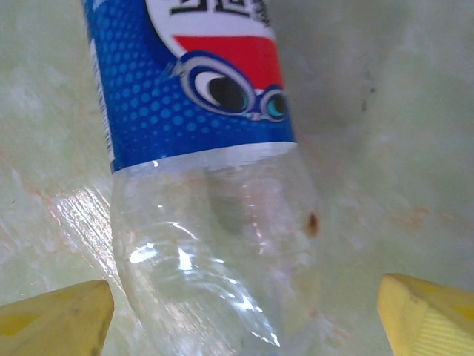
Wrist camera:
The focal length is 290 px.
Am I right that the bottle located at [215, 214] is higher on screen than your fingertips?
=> yes
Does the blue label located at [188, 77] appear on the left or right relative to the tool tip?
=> left
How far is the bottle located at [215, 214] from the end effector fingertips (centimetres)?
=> 4 cm
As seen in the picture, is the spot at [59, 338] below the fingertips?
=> yes
